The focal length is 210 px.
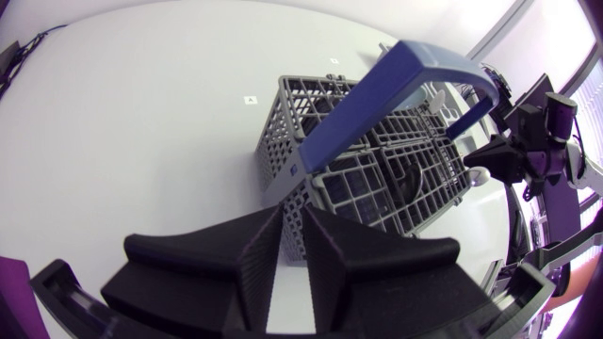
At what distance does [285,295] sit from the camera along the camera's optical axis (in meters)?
0.187

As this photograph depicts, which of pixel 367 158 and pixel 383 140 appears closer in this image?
pixel 367 158

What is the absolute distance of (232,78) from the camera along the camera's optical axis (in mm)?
302

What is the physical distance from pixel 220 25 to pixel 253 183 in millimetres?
337

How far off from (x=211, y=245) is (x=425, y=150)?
0.681ft

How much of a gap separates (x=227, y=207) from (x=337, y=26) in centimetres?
57.4

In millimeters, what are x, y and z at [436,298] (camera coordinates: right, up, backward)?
(30, -31, -29)

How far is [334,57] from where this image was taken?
1.419 feet

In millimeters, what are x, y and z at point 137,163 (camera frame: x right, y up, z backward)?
(-177, -11, -196)

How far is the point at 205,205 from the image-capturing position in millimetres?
206

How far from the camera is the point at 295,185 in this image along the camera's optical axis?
139mm

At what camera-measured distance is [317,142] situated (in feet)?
0.365

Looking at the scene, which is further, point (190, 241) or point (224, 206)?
point (224, 206)

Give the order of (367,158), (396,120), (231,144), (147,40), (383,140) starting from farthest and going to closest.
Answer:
(147,40) → (231,144) → (396,120) → (383,140) → (367,158)

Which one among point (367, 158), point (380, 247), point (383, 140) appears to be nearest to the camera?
point (380, 247)

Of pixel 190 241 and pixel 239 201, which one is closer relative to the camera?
pixel 190 241

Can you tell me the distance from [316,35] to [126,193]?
0.495 meters

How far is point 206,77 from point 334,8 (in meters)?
0.529

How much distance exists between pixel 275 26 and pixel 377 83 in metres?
0.436

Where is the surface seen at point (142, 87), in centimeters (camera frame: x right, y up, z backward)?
(-21.6, 9.6, -24.2)

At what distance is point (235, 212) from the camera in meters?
0.215

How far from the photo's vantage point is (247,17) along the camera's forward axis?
1.339ft

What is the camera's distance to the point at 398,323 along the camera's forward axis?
0.086ft
